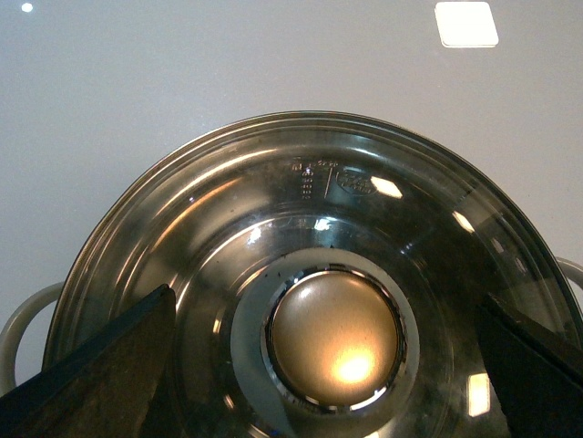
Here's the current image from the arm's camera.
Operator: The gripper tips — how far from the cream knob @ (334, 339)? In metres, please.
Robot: 0.015
